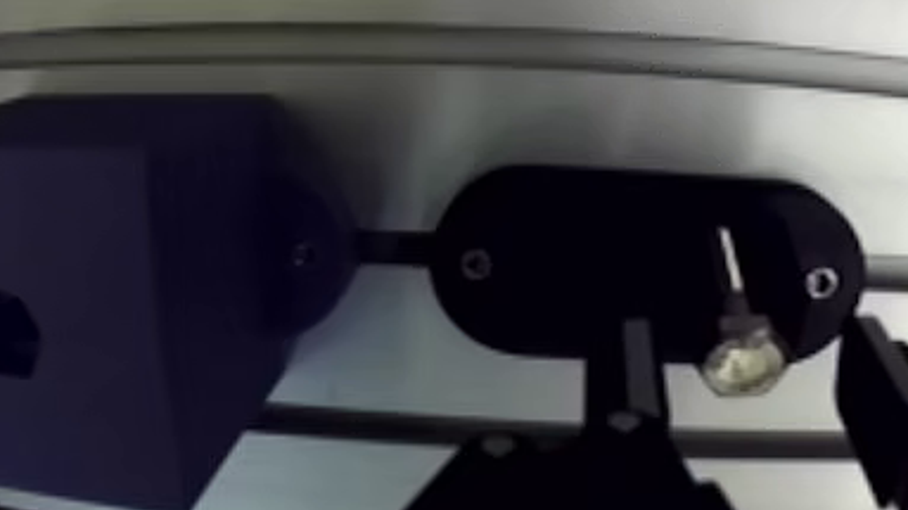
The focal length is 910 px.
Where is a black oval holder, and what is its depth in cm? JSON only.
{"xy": [541, 262], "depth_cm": 21.1}
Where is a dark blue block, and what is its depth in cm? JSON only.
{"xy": [69, 297], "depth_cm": 15.0}
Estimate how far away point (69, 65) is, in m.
0.206
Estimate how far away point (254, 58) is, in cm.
21.0
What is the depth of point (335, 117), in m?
0.212
